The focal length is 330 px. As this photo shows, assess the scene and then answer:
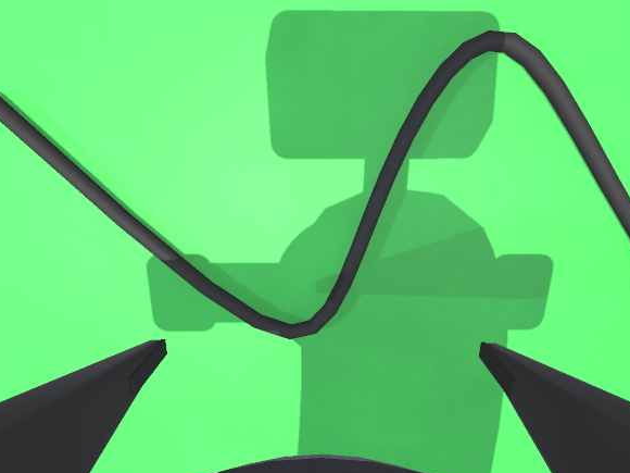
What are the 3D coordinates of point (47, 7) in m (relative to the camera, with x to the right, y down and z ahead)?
(-0.087, -0.074, 0.113)

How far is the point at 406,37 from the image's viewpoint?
114 millimetres

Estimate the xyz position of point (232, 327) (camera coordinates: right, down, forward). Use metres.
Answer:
(-0.034, 0.038, 0.140)

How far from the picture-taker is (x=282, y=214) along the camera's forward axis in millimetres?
128

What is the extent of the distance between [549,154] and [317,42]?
9.3cm

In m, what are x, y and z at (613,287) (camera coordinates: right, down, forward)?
(0.124, 0.021, 0.135)

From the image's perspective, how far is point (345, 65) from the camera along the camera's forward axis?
11.6 centimetres

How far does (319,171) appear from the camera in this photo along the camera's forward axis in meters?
0.124

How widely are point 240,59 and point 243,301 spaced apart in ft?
0.293

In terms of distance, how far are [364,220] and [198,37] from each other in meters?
0.084

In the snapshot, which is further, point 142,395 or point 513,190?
point 142,395

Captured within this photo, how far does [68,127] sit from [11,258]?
5.7 cm

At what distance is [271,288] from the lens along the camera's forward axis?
0.445 ft

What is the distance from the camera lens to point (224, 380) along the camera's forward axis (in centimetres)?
14.6

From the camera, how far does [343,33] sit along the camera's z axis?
0.114m

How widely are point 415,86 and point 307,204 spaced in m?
0.056

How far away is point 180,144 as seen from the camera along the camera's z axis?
0.122 meters

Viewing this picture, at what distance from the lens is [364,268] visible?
13.3cm

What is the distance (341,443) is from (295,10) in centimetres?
17.7
